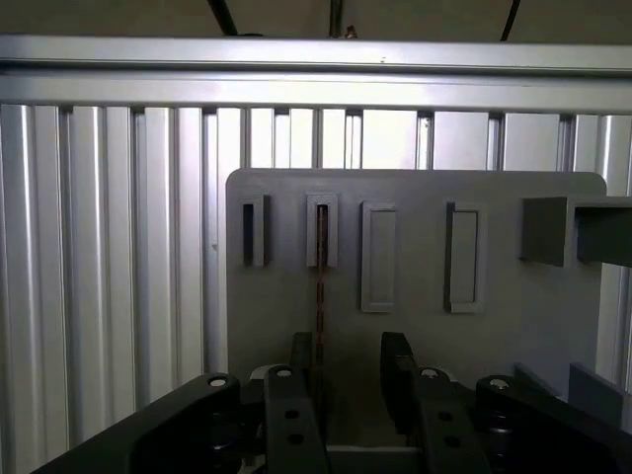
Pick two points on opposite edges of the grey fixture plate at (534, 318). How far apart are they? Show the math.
Physical span ≈ 20.6 cm
Opposite edges: (228, 305), (599, 309)
Span in pixels = √((599 - 228)² + (309 - 305)²) = 371 px
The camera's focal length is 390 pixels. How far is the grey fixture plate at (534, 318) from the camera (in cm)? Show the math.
Depth = focal length · physical span / span in pixels = 390 · 20.6 / 371 = 21.7 cm
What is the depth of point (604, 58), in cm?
21.0
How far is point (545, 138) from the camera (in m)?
0.214
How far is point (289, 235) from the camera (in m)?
0.209
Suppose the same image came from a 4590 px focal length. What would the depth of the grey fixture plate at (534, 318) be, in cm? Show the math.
Depth = focal length · physical span / span in pixels = 4590 · 20.6 / 371 = 254.9 cm
